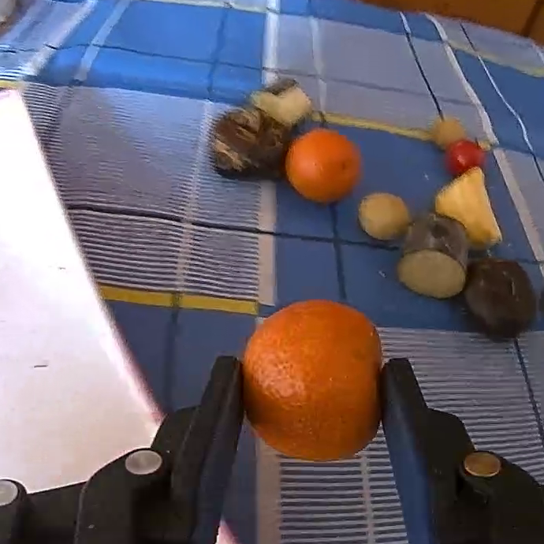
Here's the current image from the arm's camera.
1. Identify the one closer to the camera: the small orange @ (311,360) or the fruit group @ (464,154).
The small orange
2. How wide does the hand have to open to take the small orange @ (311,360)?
About 3.0 cm
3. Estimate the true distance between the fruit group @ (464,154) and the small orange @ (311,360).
About 24.4 cm
